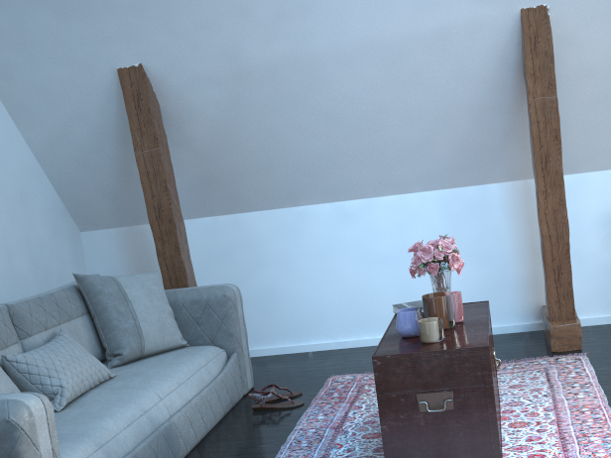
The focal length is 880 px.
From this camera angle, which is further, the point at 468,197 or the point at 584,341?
the point at 468,197

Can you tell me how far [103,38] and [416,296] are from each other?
2.42 meters

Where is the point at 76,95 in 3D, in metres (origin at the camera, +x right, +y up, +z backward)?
(-1.30, 0.76, -5.16)

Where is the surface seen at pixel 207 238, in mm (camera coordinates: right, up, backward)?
(-636, -63, -5817)

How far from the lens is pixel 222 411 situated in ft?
14.5

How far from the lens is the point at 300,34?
4.74 meters

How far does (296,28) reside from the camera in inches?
186

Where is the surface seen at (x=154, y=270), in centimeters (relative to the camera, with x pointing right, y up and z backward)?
(-100, -27, -591)

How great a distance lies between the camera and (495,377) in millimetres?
3660

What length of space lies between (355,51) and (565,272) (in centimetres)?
169

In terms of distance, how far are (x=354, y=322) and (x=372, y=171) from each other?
1.00m

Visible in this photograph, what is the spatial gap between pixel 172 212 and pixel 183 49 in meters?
0.93

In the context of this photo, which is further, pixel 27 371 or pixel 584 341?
pixel 584 341

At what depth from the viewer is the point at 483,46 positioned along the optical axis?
4.70m

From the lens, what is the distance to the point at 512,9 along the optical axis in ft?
14.9

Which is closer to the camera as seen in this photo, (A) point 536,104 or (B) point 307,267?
(A) point 536,104

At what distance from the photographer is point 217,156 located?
17.8 ft

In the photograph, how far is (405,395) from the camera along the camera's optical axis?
315 cm

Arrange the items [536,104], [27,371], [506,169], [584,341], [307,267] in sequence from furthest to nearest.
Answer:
[307,267] > [506,169] > [584,341] > [536,104] > [27,371]

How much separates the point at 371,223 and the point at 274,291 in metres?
0.78

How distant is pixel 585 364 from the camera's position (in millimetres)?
4451

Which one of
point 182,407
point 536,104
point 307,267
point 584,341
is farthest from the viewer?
point 307,267

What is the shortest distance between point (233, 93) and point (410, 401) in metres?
2.49
